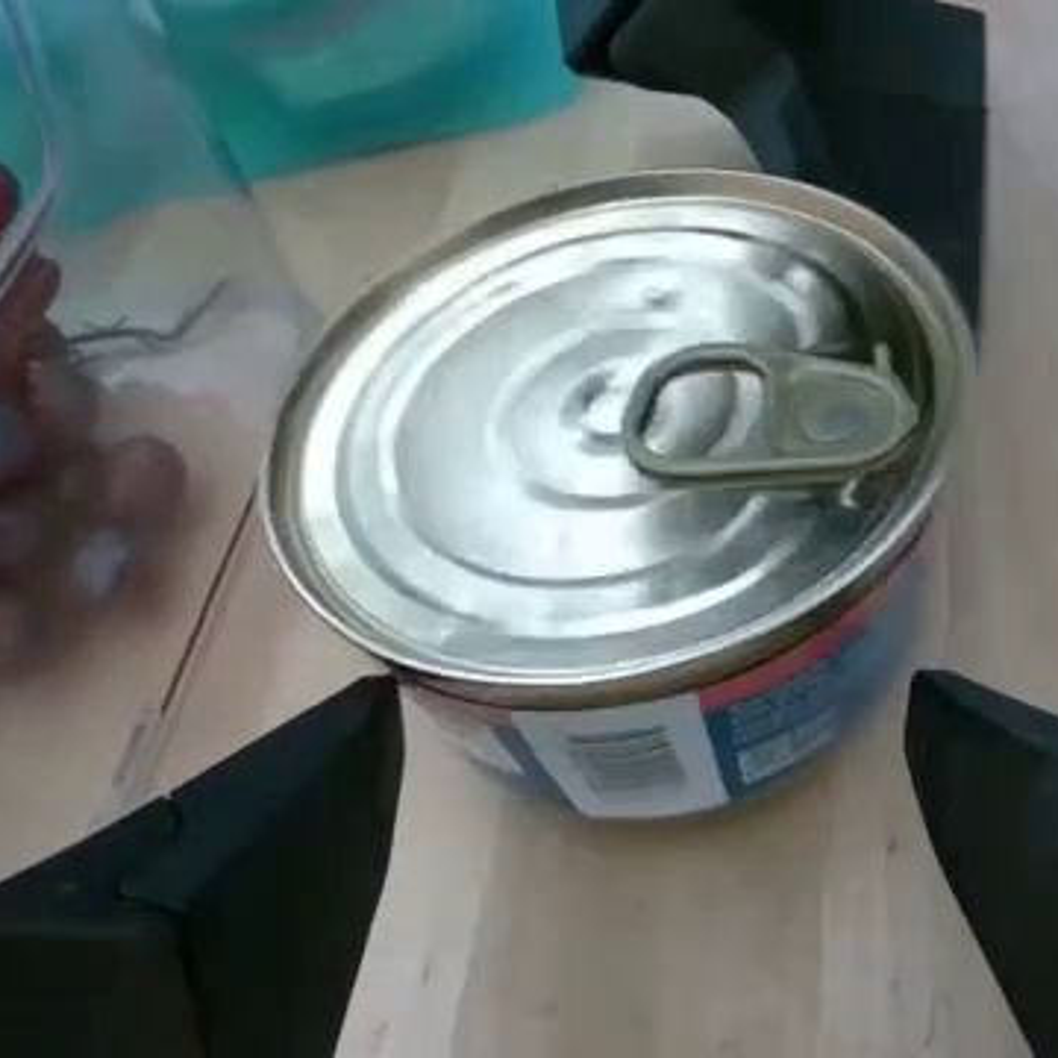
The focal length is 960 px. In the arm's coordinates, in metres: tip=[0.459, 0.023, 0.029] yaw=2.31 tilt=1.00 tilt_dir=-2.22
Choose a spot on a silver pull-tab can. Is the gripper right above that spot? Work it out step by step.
Silver pull-tab can: pixel (633, 483)
Where the gripper would land: (653, 706)
Error right in the image ~ 0.001 m
Error up in the image ~ 0.022 m
Image right, in the arm's axes = (cos(yaw), sin(yaw)) = (cos(2.31), sin(2.31)) = (-0.674, 0.739)
Image up, in the arm's axes = (-sin(yaw), cos(yaw)) = (-0.739, -0.674)
Move = error right * image right + error up * image up = 0.001 * (-0.674, 0.739) + 0.022 * (-0.739, -0.674) = (-0.017, -0.014) m
Goal = tip + move = (0.459, 0.023) + (-0.017, -0.014) = (0.442, 0.009) m
Length of the move = sqrt((-0.017)**2 + (-0.014)**2) = 0.022 m
Lined up (within 0.02 m)? 0.022 >= 0.02, so no
